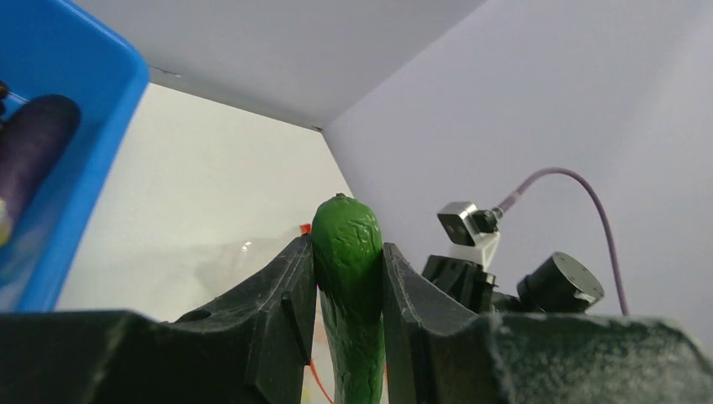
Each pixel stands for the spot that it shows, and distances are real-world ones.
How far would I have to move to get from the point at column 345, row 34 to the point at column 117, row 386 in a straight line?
Estimated: 801 mm.

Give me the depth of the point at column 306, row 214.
Roughly 736 mm.

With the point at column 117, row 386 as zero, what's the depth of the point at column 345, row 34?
Around 712 mm, I think.

